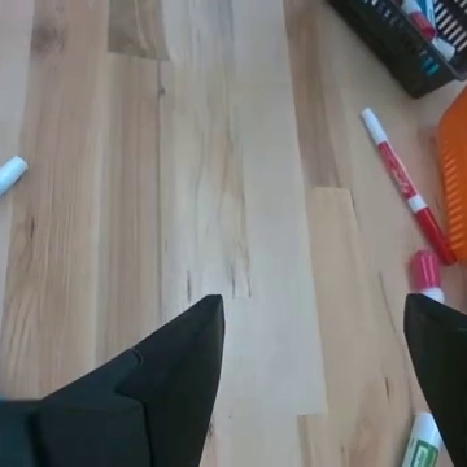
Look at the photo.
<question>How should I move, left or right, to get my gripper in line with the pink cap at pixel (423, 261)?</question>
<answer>right</answer>
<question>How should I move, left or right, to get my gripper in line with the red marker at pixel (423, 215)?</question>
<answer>right</answer>
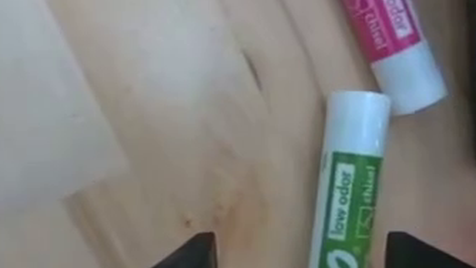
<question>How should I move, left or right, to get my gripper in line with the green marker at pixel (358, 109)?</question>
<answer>right</answer>
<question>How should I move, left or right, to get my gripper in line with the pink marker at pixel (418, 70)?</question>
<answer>right</answer>
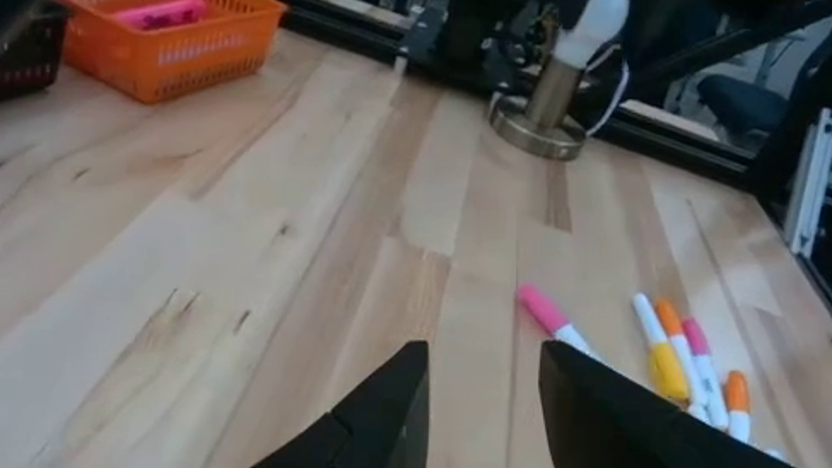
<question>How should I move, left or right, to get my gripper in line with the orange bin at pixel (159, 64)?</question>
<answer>left</answer>
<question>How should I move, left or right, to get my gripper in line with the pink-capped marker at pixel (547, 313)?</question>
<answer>right</answer>
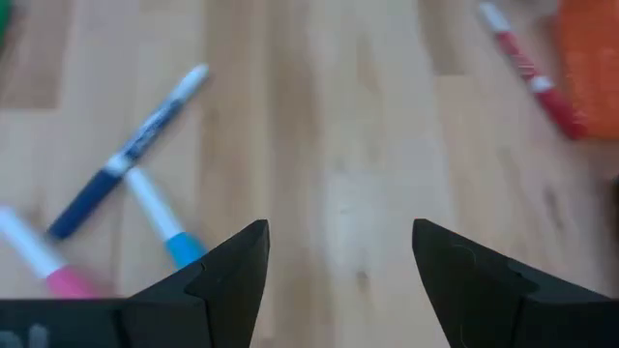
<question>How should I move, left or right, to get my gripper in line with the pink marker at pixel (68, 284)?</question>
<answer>left</answer>
